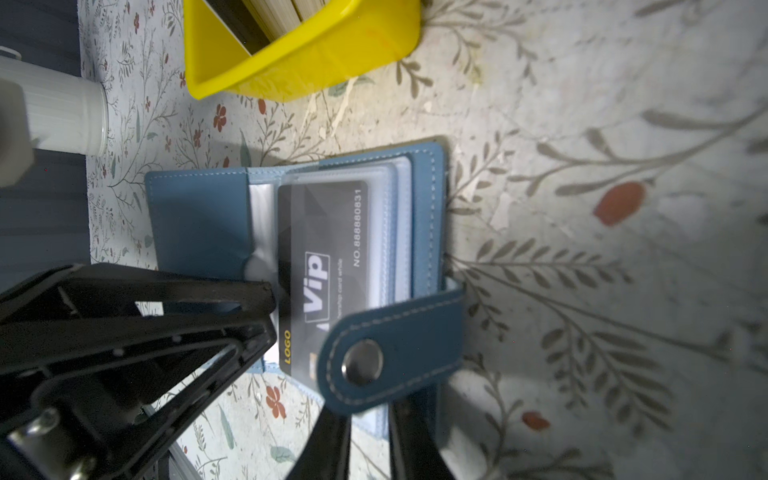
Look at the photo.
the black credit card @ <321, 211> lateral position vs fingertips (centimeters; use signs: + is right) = -2.0
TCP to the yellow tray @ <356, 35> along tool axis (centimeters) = 2.8
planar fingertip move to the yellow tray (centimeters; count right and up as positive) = [-0.5, 10.1]
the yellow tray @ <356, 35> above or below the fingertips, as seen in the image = above
